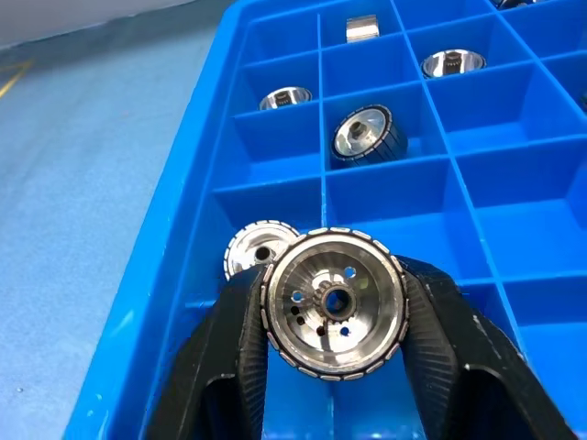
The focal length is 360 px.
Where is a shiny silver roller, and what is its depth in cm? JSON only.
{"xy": [335, 302], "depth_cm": 9.7}
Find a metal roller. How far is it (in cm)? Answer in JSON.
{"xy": [368, 137], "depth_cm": 17.3}
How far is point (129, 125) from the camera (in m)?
0.297
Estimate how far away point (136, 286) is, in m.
0.113
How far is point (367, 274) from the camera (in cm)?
9.5
